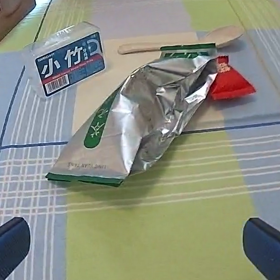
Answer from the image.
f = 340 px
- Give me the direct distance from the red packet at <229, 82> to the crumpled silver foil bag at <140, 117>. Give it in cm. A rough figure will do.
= 11
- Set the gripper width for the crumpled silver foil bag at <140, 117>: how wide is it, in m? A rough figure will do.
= 0.07
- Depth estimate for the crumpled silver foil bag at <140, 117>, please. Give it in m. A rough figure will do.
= 0.28
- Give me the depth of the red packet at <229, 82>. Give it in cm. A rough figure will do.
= 33
